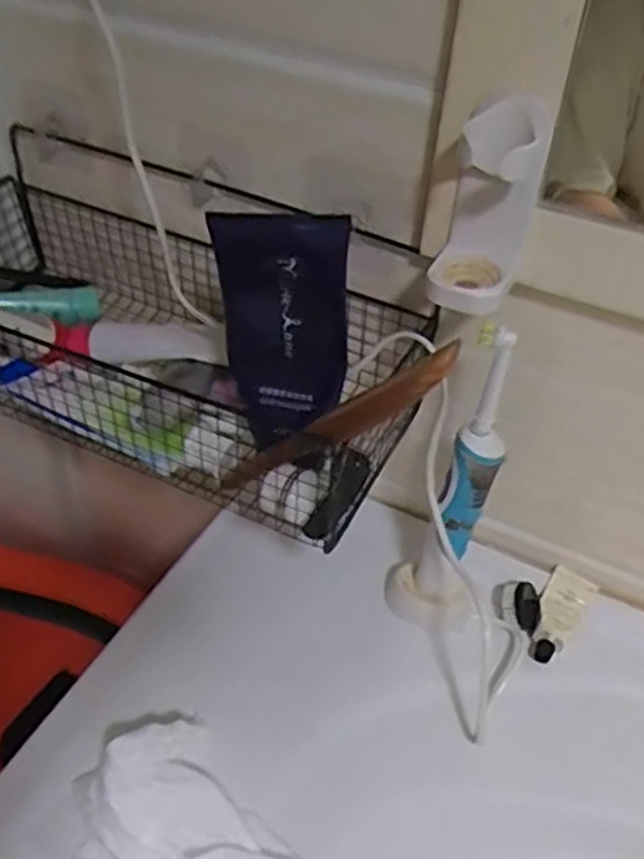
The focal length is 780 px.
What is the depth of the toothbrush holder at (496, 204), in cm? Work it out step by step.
Opposite edges: (519, 95), (463, 314)
Actual span across the view ~ 12.0 cm
Span in the image = sqrt((519 - 463)**2 + (314 - 95)**2) = 226 px
Distance = focal length * actual span / span in the image = 780 * 12.0 / 226 = 41.4 cm
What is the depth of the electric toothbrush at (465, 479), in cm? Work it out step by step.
Opposite edges: (514, 331), (436, 597)
Actual span across the view ~ 17.4 cm
Span in the image = sqrt((514 - 436)**2 + (597 - 331)**2) = 277 px
Distance = focal length * actual span / span in the image = 780 * 17.4 / 277 = 49.0 cm
